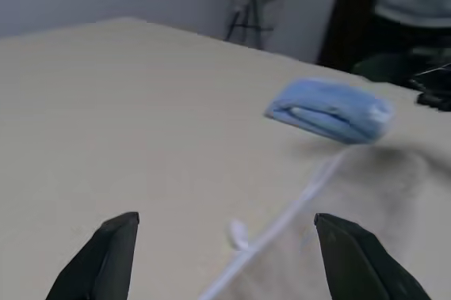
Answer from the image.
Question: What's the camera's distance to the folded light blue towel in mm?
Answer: 501 mm

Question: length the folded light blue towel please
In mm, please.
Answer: 172 mm

